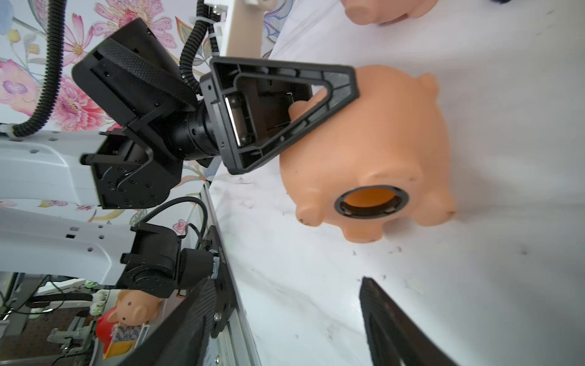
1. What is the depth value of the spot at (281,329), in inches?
8.9 inches.
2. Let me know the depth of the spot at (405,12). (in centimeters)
20.8 centimeters.
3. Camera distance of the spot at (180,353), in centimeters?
6.9 centimeters.
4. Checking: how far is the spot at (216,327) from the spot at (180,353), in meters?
0.299 meters.
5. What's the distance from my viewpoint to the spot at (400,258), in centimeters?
15.6 centimeters.
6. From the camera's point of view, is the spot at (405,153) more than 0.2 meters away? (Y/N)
N.
